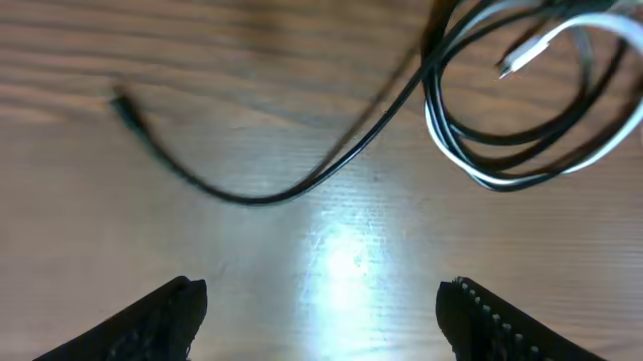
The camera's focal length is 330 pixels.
Find the depth of the surface at (273, 331). Answer in cm. No need to be exact. -> The image puts the surface at (273, 331) at a depth of 25 centimetres.
Find the depth of the surface at (628, 208). Answer in cm. No need to be exact. -> In camera coordinates, the surface at (628, 208) has a depth of 22 centimetres.
How far from the camera would you say the surface at (448, 130) is in cm? No need to be exact. -> The surface at (448, 130) lies at roughly 19 centimetres from the camera.
Is the surface at (84, 35) less than 40 centimetres out from the lens? Answer yes or no. -> Yes.
Find out if the surface at (605, 169) is farther than 51 centimetres from the camera
Answer yes or no. -> No.
At what distance from the camera does the surface at (105, 278) appear in cm? No need to be exact. -> In camera coordinates, the surface at (105, 278) has a depth of 23 centimetres.
